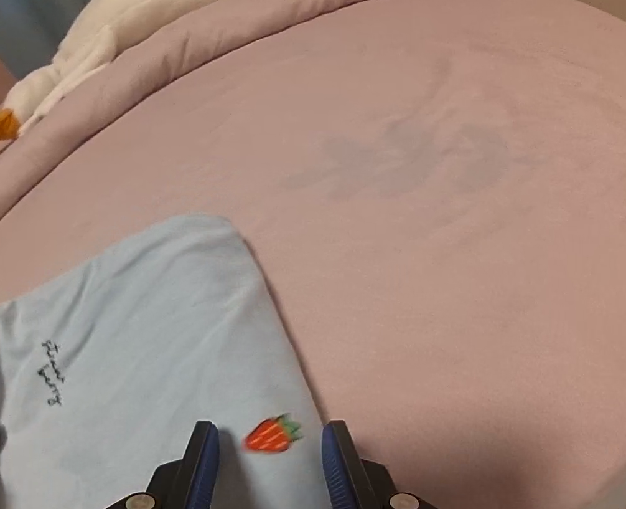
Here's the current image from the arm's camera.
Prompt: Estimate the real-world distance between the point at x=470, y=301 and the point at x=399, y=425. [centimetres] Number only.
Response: 6.6

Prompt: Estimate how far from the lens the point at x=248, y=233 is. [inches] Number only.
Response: 9.6

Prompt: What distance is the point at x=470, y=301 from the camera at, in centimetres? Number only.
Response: 16.8

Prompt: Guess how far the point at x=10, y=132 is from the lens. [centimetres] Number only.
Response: 64.1

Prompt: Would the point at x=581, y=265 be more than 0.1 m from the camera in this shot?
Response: yes

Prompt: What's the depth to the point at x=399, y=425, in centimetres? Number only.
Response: 14.1

